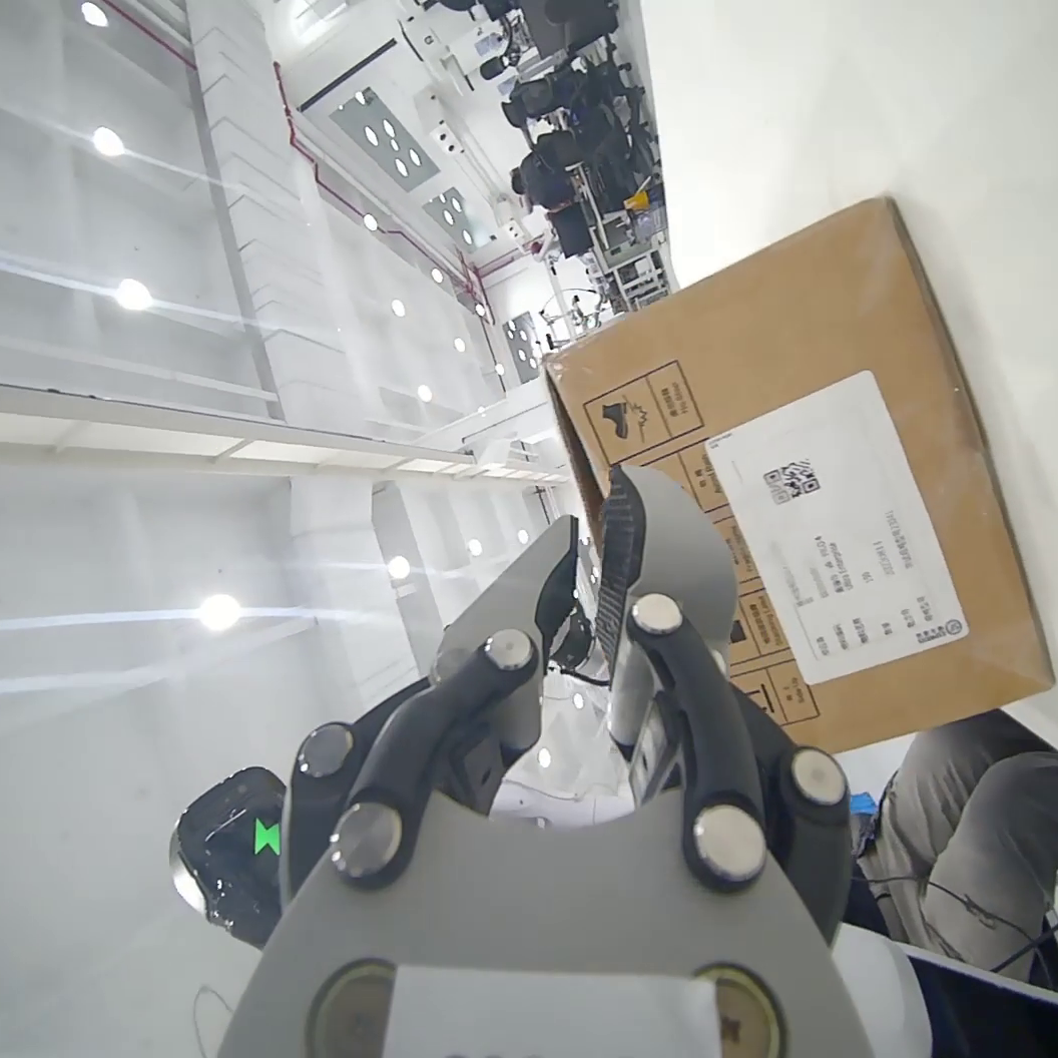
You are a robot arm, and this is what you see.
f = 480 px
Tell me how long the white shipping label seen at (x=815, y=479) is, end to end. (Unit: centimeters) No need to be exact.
13 cm
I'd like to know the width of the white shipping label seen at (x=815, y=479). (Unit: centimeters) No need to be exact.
8 cm
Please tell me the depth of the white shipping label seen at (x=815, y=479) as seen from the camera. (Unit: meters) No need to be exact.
0.21 m
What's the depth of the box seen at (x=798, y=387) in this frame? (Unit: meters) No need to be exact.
0.20 m
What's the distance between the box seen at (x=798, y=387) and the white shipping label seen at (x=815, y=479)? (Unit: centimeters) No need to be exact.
4 cm
